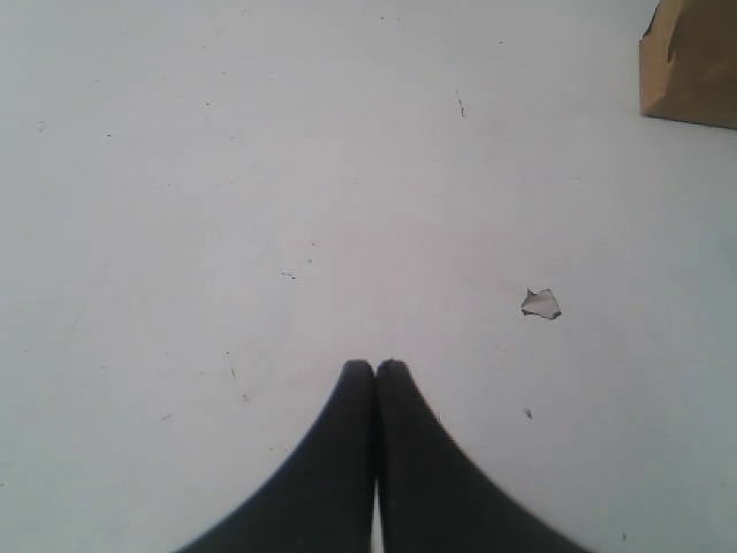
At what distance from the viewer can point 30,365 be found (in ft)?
0.919

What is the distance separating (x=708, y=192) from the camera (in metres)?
0.389

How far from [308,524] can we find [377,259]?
27.6 centimetres

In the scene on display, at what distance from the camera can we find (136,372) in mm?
277

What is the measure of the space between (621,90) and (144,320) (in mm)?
427

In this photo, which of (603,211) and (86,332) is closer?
(86,332)

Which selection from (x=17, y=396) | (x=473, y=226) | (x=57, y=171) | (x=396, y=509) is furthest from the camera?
(x=57, y=171)

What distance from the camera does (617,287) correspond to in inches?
12.73

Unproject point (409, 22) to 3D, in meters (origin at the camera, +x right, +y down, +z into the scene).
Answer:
(0.046, -0.244, 0.608)

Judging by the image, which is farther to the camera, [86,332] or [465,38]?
[465,38]

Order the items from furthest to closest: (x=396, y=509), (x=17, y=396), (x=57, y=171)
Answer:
1. (x=57, y=171)
2. (x=17, y=396)
3. (x=396, y=509)

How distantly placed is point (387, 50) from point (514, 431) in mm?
411

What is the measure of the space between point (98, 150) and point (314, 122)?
0.532 ft

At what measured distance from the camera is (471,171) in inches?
16.03

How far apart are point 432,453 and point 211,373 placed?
0.216 meters

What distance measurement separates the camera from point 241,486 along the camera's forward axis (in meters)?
0.236

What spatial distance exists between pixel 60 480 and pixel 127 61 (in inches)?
16.17

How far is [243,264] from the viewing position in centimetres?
33.4

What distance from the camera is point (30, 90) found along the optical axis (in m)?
0.487

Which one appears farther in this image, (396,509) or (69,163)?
(69,163)

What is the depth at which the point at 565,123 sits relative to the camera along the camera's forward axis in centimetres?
45.4

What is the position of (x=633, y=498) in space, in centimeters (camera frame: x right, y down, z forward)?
(10.9, 10.1, 23.4)

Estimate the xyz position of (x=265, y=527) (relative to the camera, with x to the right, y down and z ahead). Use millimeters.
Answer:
(-11, 31, 63)
